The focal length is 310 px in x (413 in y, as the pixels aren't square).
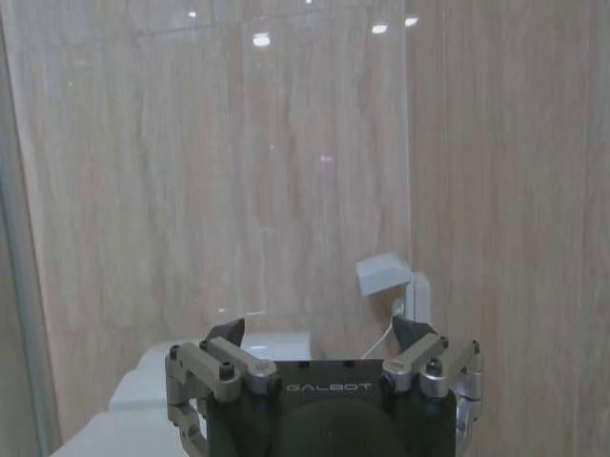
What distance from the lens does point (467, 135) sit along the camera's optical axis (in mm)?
480

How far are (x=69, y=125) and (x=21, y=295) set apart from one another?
385 millimetres

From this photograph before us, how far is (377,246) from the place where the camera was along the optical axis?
0.822 m

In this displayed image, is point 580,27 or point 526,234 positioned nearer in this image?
point 580,27

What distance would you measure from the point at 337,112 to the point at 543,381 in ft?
2.021

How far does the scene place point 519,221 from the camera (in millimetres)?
360

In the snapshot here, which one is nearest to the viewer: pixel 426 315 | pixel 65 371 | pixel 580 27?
pixel 580 27

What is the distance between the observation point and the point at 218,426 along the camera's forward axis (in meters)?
0.116

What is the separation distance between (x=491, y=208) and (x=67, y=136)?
40.81 inches

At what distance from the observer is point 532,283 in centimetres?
34.3

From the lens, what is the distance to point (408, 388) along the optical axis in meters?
0.130

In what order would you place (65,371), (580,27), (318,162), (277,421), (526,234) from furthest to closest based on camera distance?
(65,371) > (318,162) > (526,234) > (580,27) > (277,421)

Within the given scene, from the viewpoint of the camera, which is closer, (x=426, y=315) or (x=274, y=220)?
(x=426, y=315)

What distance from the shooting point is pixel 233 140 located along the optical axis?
82.4 cm

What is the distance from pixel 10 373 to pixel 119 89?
673 millimetres

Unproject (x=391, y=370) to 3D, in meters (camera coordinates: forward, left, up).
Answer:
(0.131, -0.036, -0.045)

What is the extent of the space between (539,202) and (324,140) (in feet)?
1.804

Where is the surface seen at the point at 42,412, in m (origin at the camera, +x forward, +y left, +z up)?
(0.913, 0.794, -0.409)

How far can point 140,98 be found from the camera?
83.0cm

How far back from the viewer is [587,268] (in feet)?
0.882

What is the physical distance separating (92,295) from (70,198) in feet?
0.711

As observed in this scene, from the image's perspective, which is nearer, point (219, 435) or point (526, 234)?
point (219, 435)

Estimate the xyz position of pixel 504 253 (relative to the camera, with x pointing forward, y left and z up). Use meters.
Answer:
(0.394, -0.253, -0.022)
